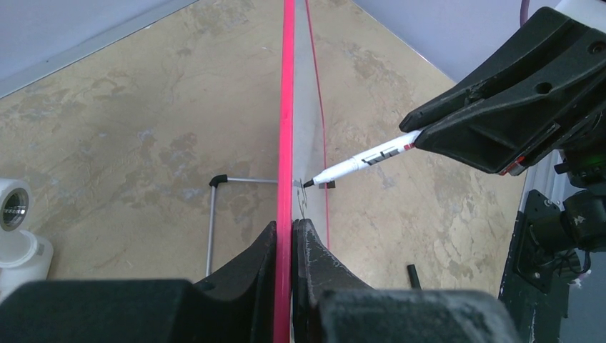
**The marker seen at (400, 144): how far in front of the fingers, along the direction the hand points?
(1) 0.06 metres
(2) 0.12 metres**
1

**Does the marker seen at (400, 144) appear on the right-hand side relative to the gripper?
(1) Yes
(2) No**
1

